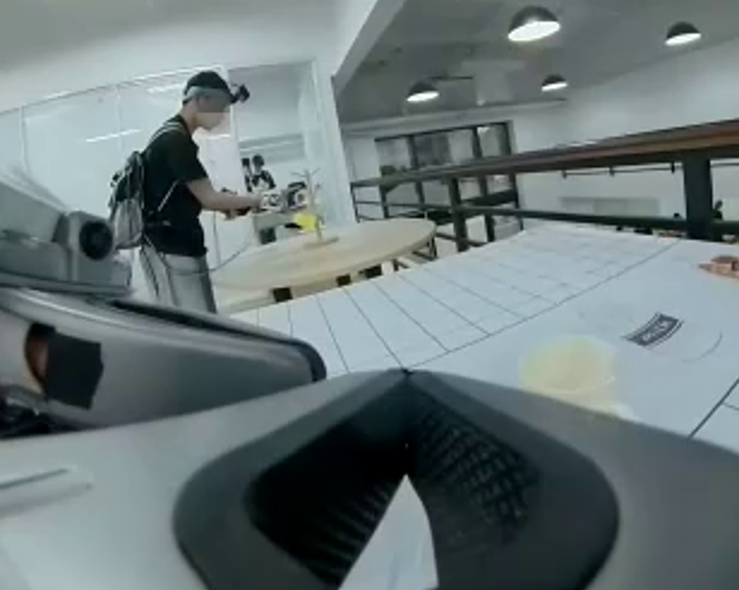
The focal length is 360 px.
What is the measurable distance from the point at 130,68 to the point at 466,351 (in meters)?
3.909

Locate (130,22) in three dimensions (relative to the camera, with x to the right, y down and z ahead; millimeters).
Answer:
(-2390, -2407, 2519)

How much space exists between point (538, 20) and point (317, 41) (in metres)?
2.162

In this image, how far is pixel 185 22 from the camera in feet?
8.729

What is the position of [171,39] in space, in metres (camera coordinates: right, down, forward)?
(-1.978, -2.291, 2.694)

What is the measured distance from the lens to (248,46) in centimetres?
289.8

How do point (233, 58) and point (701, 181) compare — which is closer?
point (701, 181)

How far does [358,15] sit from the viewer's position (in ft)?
7.085

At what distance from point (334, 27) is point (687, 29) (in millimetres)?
4564

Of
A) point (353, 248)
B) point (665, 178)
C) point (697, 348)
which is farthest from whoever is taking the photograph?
point (665, 178)

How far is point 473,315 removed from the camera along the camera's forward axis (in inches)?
23.11

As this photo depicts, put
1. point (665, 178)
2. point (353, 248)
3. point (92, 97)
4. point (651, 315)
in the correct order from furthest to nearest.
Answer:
point (665, 178) > point (92, 97) > point (353, 248) > point (651, 315)

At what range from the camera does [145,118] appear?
9.606ft

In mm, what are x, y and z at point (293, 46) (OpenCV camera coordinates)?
(-808, -2387, 3002)

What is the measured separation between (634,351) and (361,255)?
0.966 m

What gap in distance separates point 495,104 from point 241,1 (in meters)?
3.894

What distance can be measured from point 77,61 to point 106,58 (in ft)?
1.017

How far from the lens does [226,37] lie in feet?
9.227

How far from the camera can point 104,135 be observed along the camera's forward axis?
2888 millimetres

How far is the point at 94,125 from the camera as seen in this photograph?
2.832m

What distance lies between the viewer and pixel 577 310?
506 millimetres

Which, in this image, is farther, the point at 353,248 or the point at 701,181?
the point at 353,248

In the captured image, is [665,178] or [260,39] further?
[665,178]
